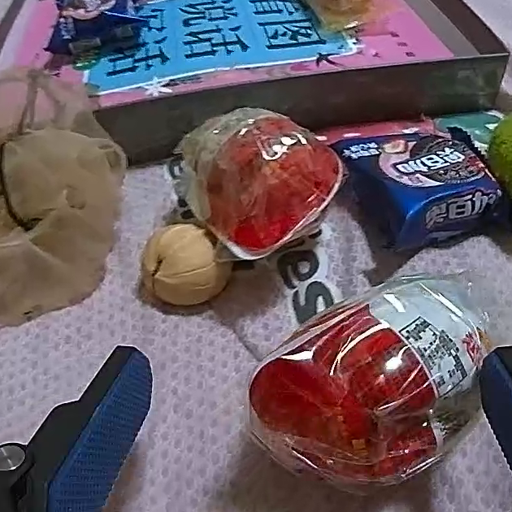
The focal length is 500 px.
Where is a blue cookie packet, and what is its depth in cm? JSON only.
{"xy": [425, 188], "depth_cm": 18.6}
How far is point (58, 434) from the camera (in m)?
0.079
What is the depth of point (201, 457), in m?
0.139
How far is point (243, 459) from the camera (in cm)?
13.9
